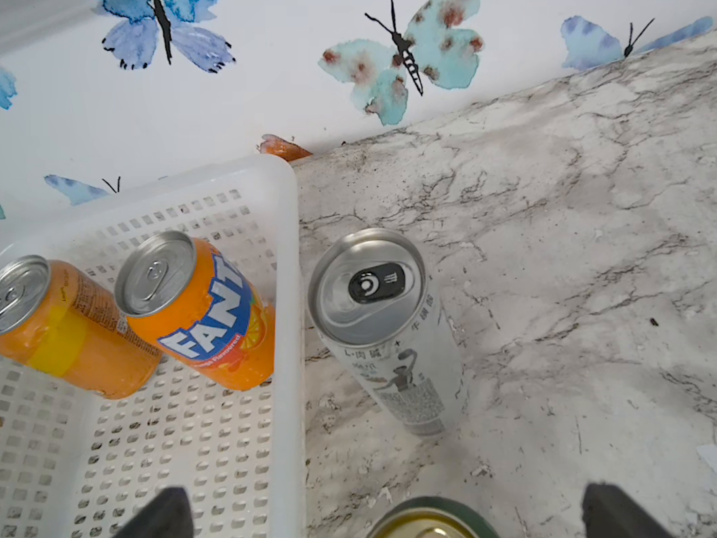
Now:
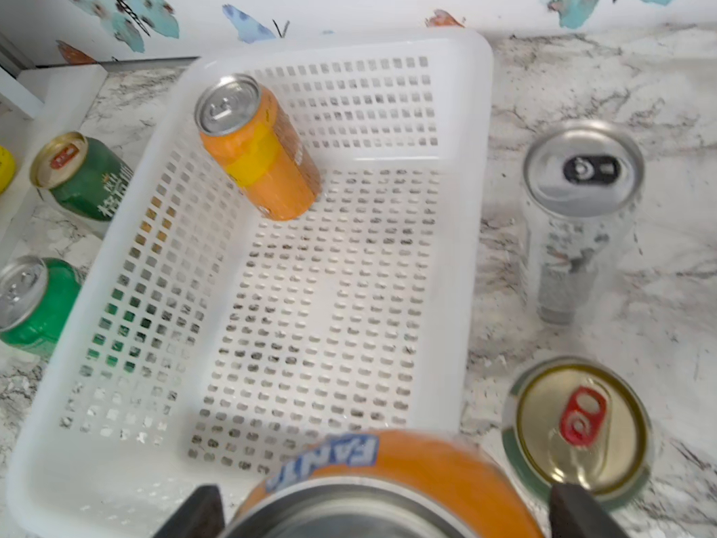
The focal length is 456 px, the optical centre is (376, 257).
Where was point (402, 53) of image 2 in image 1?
[211, 191]
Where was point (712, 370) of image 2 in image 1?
[594, 437]
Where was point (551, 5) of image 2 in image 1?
[367, 108]
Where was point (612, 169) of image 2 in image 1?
[396, 277]
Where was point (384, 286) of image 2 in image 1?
[248, 442]
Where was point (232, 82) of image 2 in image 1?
[18, 267]
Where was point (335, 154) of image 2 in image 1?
hidden
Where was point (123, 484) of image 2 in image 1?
out of view
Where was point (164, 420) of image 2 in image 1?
out of view
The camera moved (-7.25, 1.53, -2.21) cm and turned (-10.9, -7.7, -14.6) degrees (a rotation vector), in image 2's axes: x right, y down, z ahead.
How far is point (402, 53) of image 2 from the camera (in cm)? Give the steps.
Same point in image 1: (211, 191)
Lens distortion: small, but non-square pixels can throw off triangulation
Estimated depth ~ 34.6 cm
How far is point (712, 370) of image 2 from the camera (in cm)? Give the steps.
Same point in image 1: (594, 437)
Lens distortion: small, but non-square pixels can throw off triangulation
Estimated depth ~ 29.3 cm
